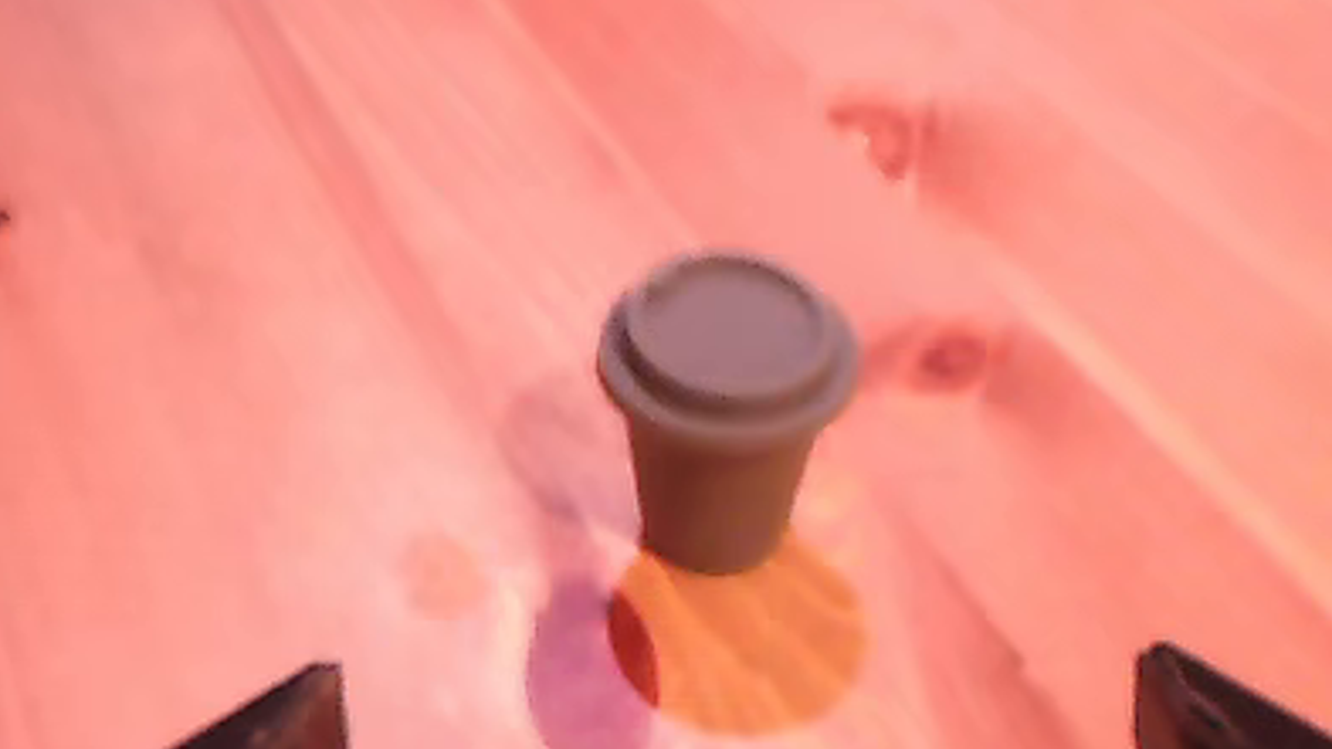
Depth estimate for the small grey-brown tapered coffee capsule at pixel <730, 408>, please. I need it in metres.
0.199 metres
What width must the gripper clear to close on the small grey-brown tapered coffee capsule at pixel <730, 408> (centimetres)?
3.2 centimetres
